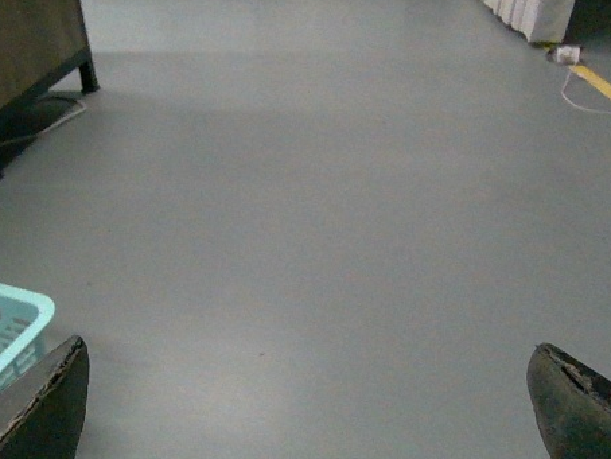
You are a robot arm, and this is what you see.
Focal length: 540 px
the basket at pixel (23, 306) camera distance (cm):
60.6
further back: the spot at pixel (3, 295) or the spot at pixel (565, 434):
spot at pixel (3, 295)
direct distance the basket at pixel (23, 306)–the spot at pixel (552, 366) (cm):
63.8
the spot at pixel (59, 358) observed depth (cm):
8.4
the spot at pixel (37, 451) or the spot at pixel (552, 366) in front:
spot at pixel (37, 451)
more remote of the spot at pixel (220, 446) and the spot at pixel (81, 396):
spot at pixel (220, 446)
